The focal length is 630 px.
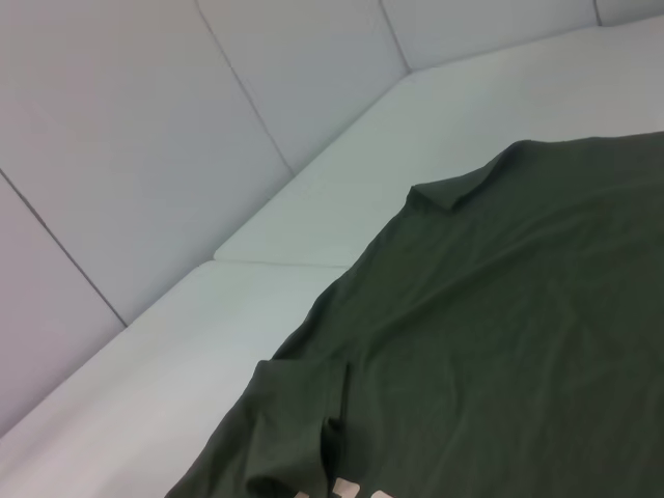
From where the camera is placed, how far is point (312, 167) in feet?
3.594

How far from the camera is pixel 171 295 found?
0.935m

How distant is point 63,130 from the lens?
876 mm

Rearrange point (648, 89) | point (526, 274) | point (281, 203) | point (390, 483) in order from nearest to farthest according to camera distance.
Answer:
point (390, 483), point (526, 274), point (648, 89), point (281, 203)

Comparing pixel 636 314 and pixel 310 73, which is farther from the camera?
pixel 310 73

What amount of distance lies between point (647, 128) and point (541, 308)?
28.2 cm

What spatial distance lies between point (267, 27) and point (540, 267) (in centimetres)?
71.0

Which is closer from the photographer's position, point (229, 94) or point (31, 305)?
point (31, 305)

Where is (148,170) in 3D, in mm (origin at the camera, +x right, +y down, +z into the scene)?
(-287, -123, 956)

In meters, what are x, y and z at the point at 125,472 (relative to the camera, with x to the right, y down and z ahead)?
(-0.209, 0.216, 0.622)

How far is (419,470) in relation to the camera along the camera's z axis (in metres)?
0.443

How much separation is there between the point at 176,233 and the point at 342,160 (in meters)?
0.296

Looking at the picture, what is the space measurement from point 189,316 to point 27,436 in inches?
9.48

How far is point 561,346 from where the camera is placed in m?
0.473

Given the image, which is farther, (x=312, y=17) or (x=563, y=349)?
(x=312, y=17)

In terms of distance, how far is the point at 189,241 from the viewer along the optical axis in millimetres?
1002

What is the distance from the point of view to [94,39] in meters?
0.896

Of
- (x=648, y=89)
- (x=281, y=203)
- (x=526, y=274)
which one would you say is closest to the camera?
(x=526, y=274)

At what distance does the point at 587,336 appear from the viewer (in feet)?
1.539

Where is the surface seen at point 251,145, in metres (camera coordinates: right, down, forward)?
(-0.147, -0.180, 1.068)

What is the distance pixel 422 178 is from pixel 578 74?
263mm

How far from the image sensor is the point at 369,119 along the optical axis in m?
1.155

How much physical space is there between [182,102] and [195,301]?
325 millimetres
